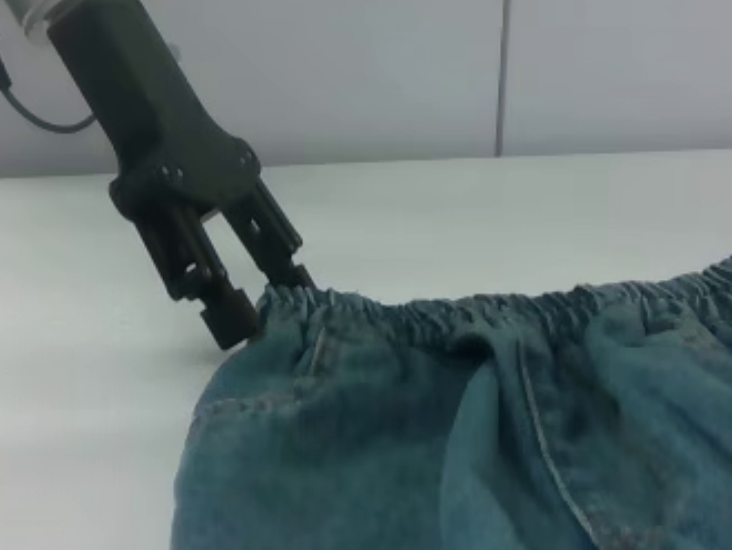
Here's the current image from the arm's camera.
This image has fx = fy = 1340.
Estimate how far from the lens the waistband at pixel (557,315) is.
21.6 inches
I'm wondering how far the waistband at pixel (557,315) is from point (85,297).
9.3 inches
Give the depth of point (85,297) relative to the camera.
25.6 inches
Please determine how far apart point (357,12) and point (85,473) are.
18.2 inches
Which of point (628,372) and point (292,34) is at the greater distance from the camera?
point (292,34)
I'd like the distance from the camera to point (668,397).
19.0 inches
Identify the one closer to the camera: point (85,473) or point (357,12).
point (85,473)
